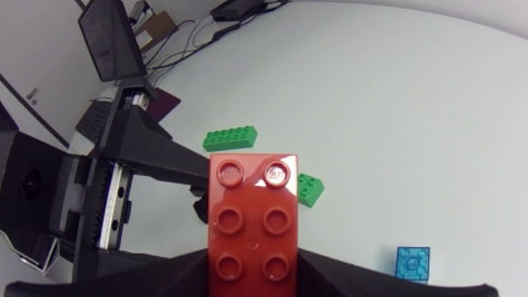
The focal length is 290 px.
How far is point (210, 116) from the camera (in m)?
0.58
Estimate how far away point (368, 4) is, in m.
0.61
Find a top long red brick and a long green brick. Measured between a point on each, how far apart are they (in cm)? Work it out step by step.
Top long red brick: pixel (252, 237), depth ≈ 9.5 cm
Long green brick: pixel (231, 135), depth ≈ 46.9 cm
Gap across the image ≈ 10.2 cm
Depth gap = 46.9 - 9.5 = 37.4 cm
Total distance = sqrt(gap across the image^2 + depth gap^2) = sqrt(10.2^2 + 37.4^2) = 38.8 cm
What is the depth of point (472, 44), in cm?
36.9
